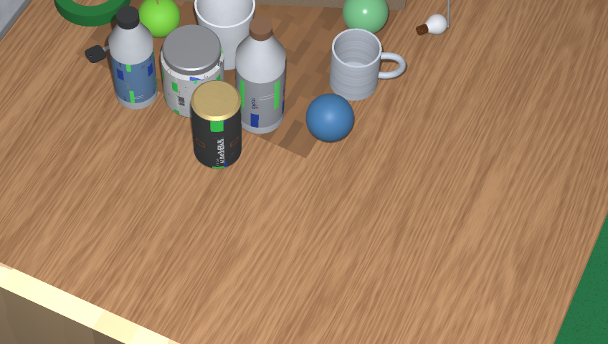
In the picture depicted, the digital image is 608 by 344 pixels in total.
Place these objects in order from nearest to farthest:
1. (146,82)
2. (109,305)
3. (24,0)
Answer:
(109,305) < (146,82) < (24,0)

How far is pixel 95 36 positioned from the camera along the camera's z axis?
200.7cm

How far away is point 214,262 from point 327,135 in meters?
0.236

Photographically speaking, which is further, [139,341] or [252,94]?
[252,94]

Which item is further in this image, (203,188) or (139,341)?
(203,188)

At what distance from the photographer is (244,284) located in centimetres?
179.3

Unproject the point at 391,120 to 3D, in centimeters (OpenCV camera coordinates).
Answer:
(12.3, -7.3, 194.4)

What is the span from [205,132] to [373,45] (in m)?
0.288

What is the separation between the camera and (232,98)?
5.920 ft

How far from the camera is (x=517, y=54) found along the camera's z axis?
2.015 m

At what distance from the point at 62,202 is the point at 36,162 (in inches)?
2.99

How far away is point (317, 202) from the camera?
1865mm

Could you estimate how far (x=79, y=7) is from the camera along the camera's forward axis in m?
2.005

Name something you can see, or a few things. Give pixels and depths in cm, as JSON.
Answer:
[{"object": "ball", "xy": [365, 14], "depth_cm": 197.3}, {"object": "mug", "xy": [359, 64], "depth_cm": 199.0}]

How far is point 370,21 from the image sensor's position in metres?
1.978

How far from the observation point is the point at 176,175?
1.882 meters

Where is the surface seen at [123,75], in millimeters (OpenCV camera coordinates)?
(-246, -131, 1876)

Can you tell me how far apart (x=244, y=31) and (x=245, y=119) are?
0.123 metres
